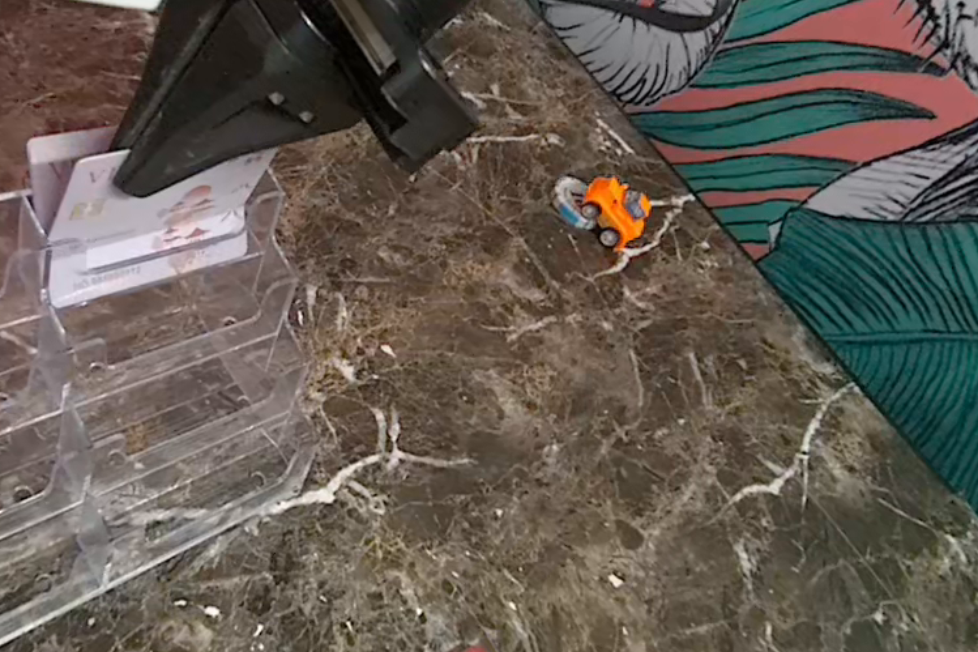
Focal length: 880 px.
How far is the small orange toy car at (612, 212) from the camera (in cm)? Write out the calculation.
Actual size ≈ 6.6 cm
Endpoints: (562, 180), (642, 232)
Apparent size = sqrt((642 - 562)^2 + (232 - 180)^2) = 95 px
Depth = focal length * actual size / apparent size = 880 * 6.6 / 95 = 61.1 cm
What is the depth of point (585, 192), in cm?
62.1
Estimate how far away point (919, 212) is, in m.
0.659
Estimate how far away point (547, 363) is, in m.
0.513
